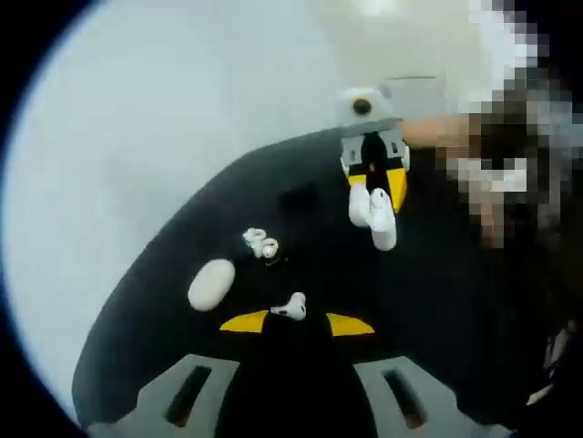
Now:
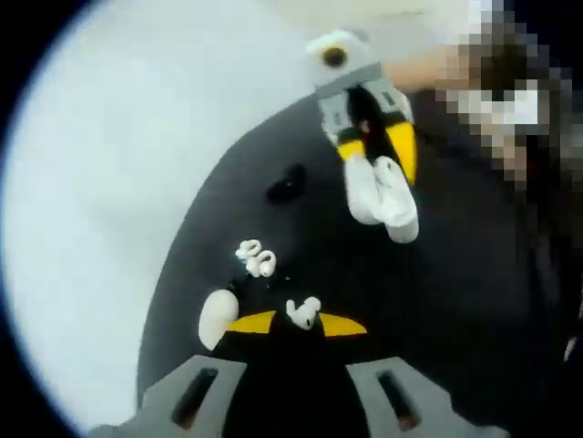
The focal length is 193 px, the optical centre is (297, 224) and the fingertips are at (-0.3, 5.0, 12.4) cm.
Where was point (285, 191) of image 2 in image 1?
[295, 200]
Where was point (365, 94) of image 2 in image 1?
[378, 141]
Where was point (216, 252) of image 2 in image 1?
[221, 232]
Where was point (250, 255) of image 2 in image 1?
[255, 239]
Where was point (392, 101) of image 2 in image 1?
[396, 150]
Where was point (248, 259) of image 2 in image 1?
[253, 242]
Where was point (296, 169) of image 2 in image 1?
[308, 186]
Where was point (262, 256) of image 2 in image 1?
[266, 242]
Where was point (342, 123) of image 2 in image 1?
[356, 160]
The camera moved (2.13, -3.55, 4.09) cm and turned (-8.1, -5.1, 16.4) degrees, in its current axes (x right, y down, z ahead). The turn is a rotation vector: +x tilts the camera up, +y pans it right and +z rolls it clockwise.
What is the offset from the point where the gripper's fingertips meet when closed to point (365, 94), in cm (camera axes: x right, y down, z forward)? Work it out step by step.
Match in image 1: (378, 141)
Lens distortion: too large to triangulate
Estimated depth ≈ 15.8 cm
Right of the camera ≈ 7.1 cm
Down from the camera ≈ -13.5 cm
From the fingertips = (right, down, depth) - fingertips = (7.1, -13.5, 15.8) - (-0.3, 5.0, 12.4) = (7.4, -18.5, 3.4) cm
Is that point where the fingertips would close? no
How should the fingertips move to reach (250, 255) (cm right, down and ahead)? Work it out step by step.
Match in image 1: (255, 239)
Lens distortion: small
With the camera's turn undone = (255, 239) rotated by (8.1, 5.1, -16.4) degrees = (275, 221)
Shift in y = 221 - 255 = -34 px
Pixels from centre = 221 - 224 = -3 px
Depth = (focal length × move down - pixels from centre × move ahead) / shift = (193 × (-3.55) - (-3) × 4.09) / (-34) = (-685.15 - (-12.27)) / (-34) = -672.88 / (-34) = 19.8 cm
Right of the camera ≈ -5.0 cm
Down from the camera ≈ 3.2 cm
From the fingertips = (right, down, depth) - fingertips = (-5.0, 3.2, 19.8) - (-0.3, 5.0, 12.4) = (-4.7, -1.8, 7.4) cm
Is that point where the fingertips would close? no
